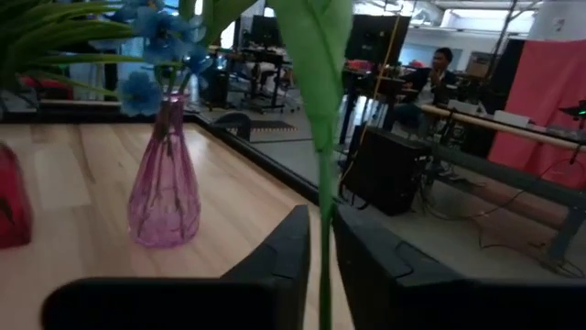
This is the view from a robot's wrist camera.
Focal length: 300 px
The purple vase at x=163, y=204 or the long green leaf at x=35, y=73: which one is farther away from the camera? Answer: I think the purple vase.
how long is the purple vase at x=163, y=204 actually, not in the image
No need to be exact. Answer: Looks like 14 cm.
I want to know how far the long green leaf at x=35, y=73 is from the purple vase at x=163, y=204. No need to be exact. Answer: Around 14 cm, point to point.
